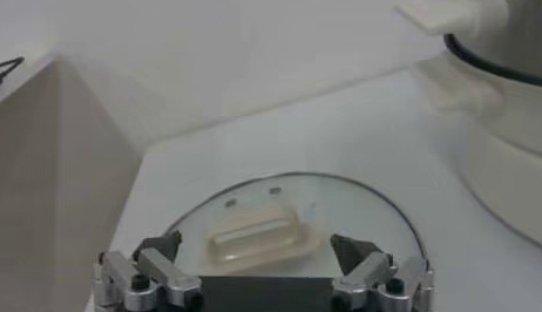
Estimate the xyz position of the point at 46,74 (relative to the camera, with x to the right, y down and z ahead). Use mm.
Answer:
(-372, -135, 606)

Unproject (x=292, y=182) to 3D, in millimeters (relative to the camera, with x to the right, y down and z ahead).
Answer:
(25, 32, 472)

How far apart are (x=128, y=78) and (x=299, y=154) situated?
1.032 ft

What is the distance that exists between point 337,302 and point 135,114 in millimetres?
575

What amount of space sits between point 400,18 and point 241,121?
29.1 centimetres

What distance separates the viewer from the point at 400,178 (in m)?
0.431

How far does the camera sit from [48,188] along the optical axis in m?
0.723

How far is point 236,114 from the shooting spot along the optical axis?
2.146ft

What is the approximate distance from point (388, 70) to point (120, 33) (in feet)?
1.401

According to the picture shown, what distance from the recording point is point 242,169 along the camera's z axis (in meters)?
0.528

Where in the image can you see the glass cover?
(278, 216)

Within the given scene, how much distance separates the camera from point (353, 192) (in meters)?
0.429

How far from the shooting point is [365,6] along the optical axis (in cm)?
57.4

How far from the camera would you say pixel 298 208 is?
0.433 meters

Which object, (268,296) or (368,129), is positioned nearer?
(268,296)

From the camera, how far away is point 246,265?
346mm

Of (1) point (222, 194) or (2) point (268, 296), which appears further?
(1) point (222, 194)
